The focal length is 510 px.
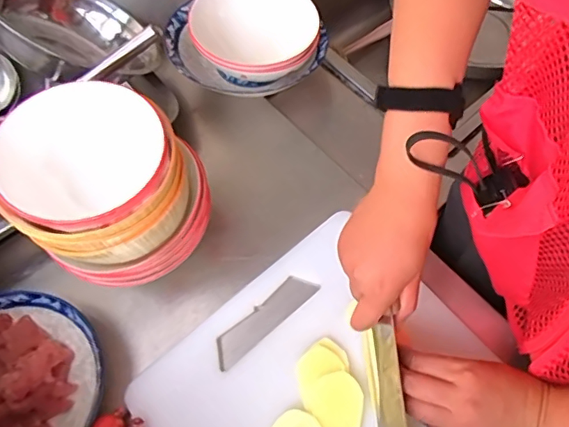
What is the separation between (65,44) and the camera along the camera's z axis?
0.665m

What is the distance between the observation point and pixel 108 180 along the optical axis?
1.700ft

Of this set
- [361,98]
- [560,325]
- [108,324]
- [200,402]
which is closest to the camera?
[560,325]

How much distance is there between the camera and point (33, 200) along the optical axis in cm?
49.5

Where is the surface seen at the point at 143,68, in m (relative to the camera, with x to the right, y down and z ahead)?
(-0.151, -0.164, 0.605)

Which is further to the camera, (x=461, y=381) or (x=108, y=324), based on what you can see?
(x=108, y=324)

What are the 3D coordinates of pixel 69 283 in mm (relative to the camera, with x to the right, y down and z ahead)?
(-222, 73, 611)

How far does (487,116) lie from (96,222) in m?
0.335

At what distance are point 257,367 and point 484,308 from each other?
251mm

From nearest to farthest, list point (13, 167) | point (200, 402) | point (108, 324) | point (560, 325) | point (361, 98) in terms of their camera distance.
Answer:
point (560, 325) → point (13, 167) → point (200, 402) → point (108, 324) → point (361, 98)

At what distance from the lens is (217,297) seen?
581 mm

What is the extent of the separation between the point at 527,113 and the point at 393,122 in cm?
11.4

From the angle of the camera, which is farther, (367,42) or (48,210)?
(367,42)

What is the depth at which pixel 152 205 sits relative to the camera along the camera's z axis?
468 millimetres

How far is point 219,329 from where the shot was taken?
0.561m

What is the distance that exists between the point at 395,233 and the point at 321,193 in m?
0.202

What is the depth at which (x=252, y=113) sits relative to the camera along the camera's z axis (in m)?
0.682

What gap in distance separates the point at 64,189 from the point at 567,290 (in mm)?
450

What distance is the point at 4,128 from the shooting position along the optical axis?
18.44 inches

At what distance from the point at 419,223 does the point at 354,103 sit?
0.974 ft

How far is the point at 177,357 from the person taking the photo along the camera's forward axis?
55.0 centimetres

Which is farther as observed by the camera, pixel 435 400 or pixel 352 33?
pixel 352 33

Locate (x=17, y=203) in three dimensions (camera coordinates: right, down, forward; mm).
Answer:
(-220, -11, 488)
